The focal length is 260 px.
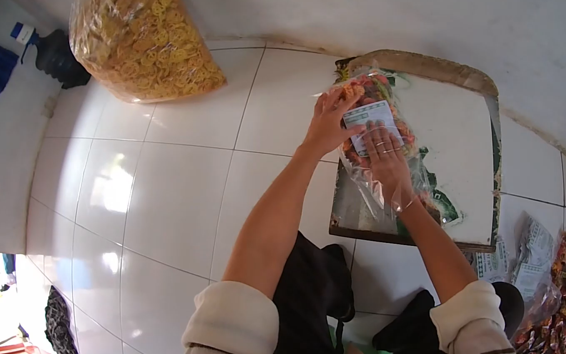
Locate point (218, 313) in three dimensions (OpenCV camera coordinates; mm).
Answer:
(-58, 114, 191)

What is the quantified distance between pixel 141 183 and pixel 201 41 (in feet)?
1.78

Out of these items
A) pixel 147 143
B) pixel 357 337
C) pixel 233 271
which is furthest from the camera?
pixel 147 143

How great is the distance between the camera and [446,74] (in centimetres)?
47.2

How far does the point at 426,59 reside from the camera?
0.46 meters

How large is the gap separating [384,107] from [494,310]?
15.97 inches

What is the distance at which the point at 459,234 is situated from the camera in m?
0.44

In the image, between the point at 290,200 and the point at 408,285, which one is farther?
the point at 408,285

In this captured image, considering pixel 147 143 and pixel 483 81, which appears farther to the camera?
pixel 147 143

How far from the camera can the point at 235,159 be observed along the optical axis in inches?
30.40

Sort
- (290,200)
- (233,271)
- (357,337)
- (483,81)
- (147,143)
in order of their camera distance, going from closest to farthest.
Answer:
(233,271) → (290,200) → (483,81) → (357,337) → (147,143)

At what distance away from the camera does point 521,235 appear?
1.680 ft

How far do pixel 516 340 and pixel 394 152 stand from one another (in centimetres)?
76.8

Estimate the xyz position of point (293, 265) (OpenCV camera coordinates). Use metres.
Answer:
(0.013, 0.117, 0.326)

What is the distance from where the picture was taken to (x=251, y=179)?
2.463ft

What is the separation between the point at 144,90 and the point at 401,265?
0.93 meters

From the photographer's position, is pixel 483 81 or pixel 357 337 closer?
pixel 483 81

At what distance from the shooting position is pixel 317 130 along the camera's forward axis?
44.1 cm

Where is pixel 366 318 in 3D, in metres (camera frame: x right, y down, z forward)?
(0.215, 0.377, 0.581)

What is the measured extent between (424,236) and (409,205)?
6.4cm

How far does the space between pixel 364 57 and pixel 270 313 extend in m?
0.55

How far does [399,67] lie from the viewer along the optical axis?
509mm

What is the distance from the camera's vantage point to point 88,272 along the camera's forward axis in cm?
144.9
